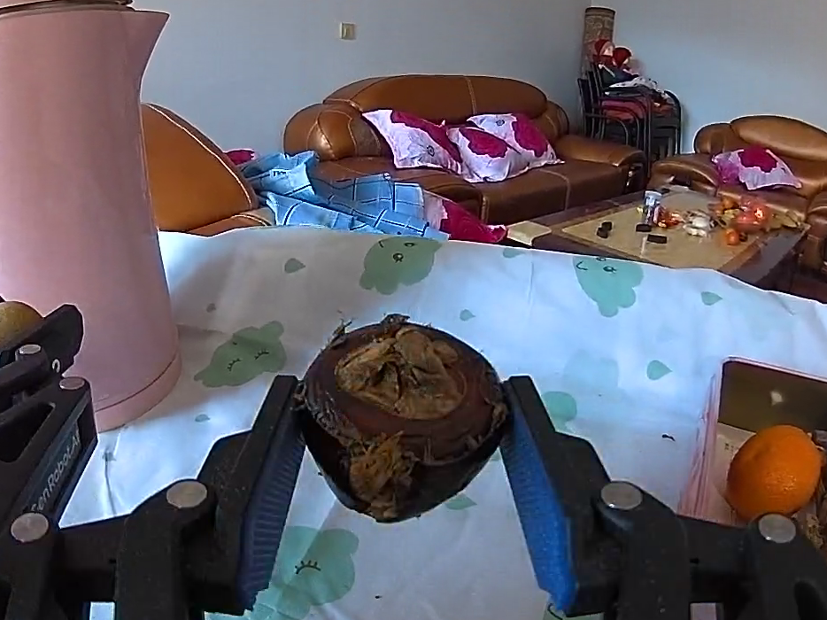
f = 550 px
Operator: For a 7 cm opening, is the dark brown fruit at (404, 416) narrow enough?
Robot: yep
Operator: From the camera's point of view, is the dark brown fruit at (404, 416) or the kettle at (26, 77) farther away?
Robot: the kettle
